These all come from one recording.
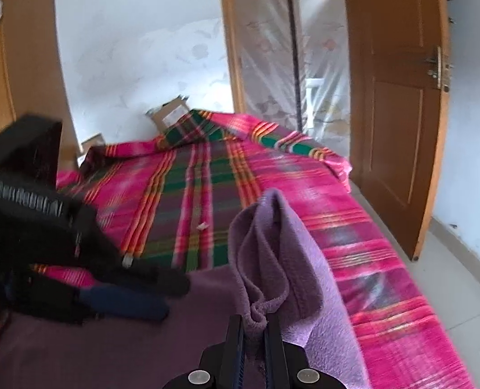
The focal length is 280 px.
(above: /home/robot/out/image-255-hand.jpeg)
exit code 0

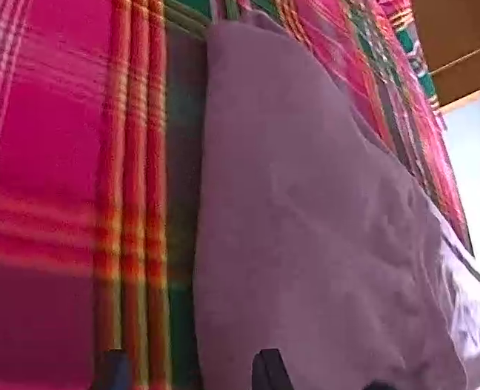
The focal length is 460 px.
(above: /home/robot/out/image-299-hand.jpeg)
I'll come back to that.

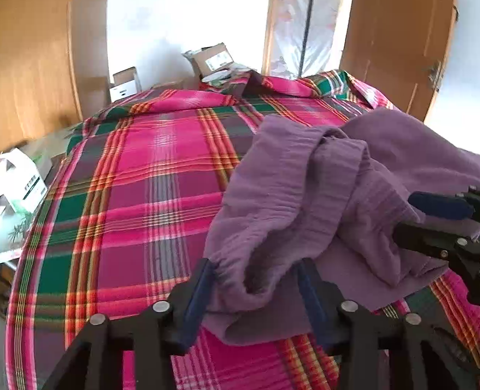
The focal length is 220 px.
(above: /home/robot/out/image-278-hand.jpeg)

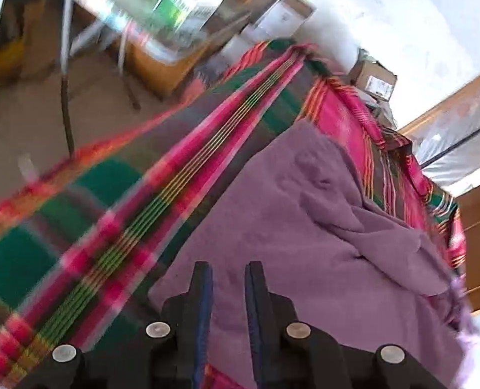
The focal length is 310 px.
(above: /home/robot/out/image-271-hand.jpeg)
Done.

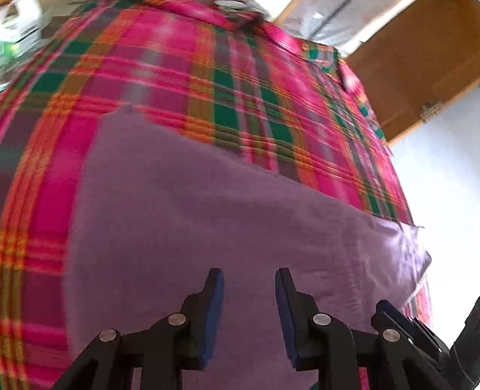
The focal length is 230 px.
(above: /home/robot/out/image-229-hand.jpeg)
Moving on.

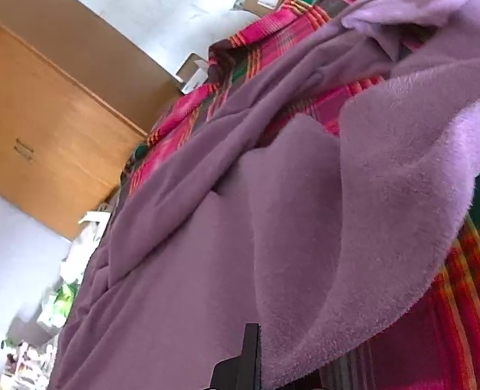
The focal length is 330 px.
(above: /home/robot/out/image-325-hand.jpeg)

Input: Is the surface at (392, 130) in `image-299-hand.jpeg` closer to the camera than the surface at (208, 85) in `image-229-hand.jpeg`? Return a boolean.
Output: false
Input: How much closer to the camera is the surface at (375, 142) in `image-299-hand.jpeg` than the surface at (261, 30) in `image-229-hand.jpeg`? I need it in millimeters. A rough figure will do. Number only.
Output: 142
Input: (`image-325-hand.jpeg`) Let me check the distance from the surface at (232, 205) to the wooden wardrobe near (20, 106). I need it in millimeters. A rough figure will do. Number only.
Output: 1225
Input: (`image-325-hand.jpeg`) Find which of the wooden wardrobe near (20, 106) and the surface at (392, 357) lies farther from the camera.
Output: wooden wardrobe near (20, 106)
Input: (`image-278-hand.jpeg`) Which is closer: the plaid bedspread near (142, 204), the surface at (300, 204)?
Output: surface at (300, 204)
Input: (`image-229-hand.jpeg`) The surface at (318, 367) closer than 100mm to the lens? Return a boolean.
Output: true
